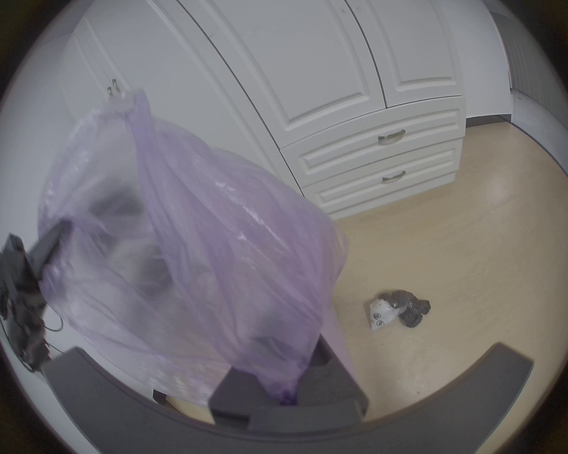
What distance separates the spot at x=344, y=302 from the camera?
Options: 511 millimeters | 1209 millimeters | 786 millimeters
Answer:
511 millimeters
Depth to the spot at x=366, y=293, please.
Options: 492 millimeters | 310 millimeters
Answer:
492 millimeters
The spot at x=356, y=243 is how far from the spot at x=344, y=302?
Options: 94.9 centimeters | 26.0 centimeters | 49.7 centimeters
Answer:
26.0 centimeters
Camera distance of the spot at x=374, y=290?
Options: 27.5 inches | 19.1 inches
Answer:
19.1 inches
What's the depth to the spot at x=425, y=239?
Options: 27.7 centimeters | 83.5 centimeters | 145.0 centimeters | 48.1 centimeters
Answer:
48.1 centimeters
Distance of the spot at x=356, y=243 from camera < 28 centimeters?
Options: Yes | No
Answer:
No
